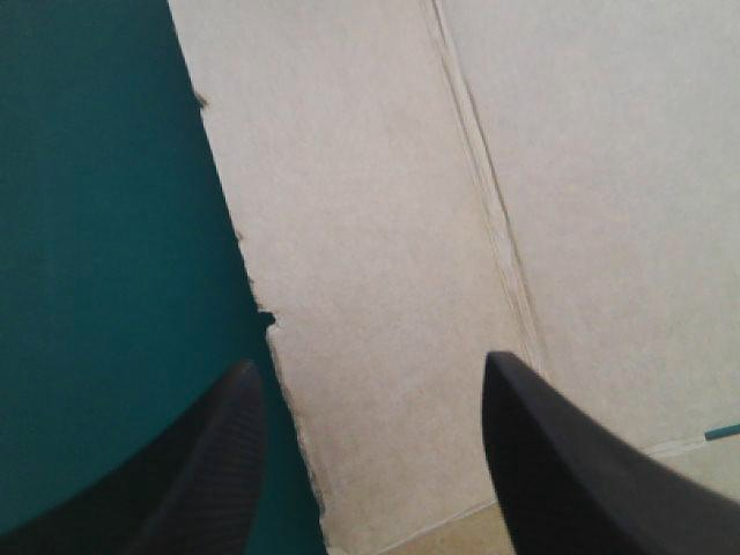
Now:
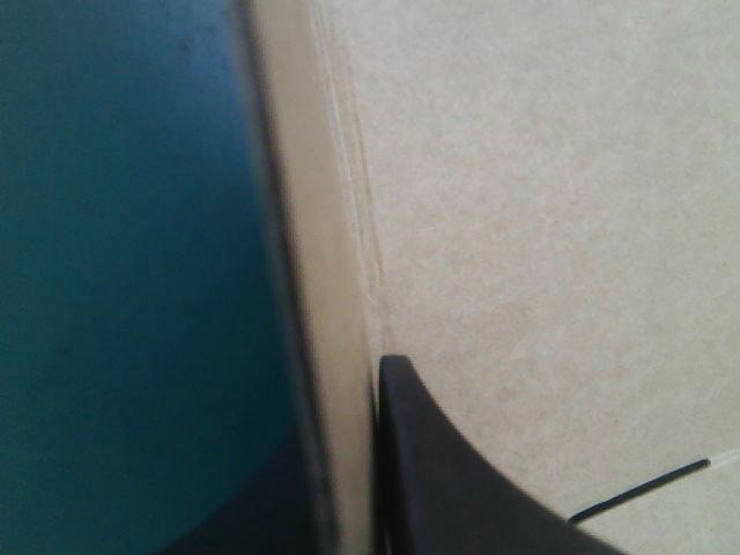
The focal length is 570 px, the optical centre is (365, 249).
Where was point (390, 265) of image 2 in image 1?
[369, 37]
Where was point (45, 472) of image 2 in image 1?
[62, 152]
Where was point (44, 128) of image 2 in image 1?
out of view
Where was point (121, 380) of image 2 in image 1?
[136, 90]
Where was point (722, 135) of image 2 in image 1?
out of view
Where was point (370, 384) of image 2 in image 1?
on the gripper
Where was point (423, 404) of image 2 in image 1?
on the gripper
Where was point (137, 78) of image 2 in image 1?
out of view
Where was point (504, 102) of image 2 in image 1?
out of view
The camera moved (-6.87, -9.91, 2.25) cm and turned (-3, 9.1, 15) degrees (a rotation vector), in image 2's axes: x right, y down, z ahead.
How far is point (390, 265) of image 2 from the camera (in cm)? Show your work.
Same point in image 1: (369, 37)
Lens distortion: small
Without the rotation = (369, 37) rotated by (3, -9.1, -15) degrees = (216, 17)
Disparity in y = 17 - 265 = -248 px
Pixels from centre = 17 - 249 = -232 px
Depth = (focal length * move down - pixels from centre * move ahead) / disparity = (570 * (-9.91) - (-232) * 2.25) / (-248) = (-5648.7 - (-522)) / (-248) = -5126.7 / (-248) = 20.7 cm
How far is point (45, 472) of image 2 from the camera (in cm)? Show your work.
Same point in image 1: (62, 152)
Lens distortion: small
Without the rotation = (62, 152) rotated by (3, -9.1, -15) degrees = (-89, 213)
Disparity in y = 213 - 472 = -259 px
Pixels from centre = 213 - 249 = -36 px
Depth = (focal length * move down - pixels from centre * move ahead) / disparity = (570 * (-9.91) - (-36) * 2.25) / (-259) = (-5648.7 - (-81)) / (-259) = -5567.7 / (-259) = 21.5 cm
